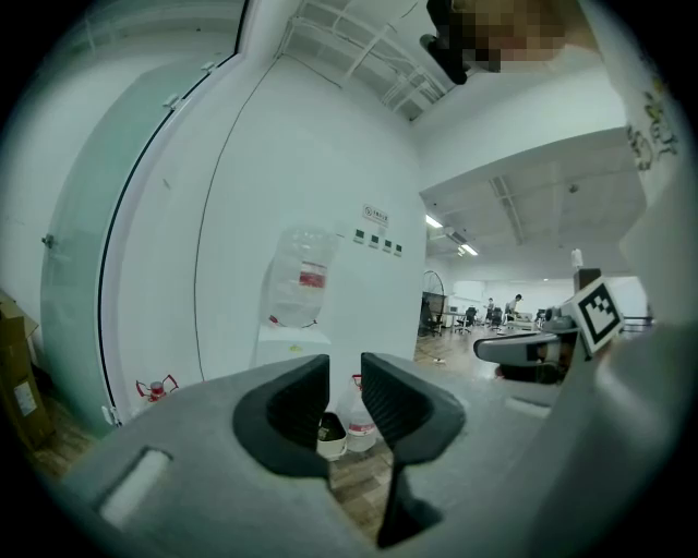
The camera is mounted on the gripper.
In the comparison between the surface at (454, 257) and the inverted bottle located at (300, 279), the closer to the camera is the inverted bottle located at (300, 279).
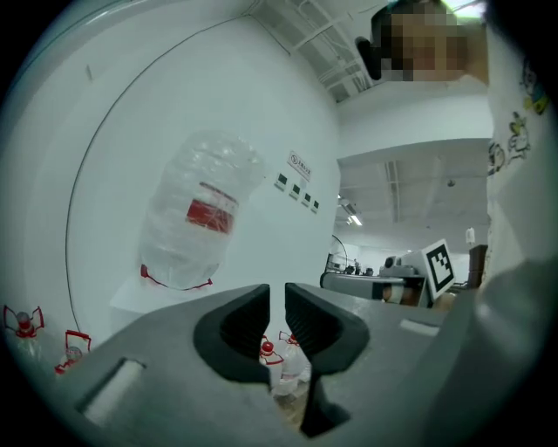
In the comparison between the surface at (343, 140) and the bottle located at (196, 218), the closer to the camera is the bottle located at (196, 218).
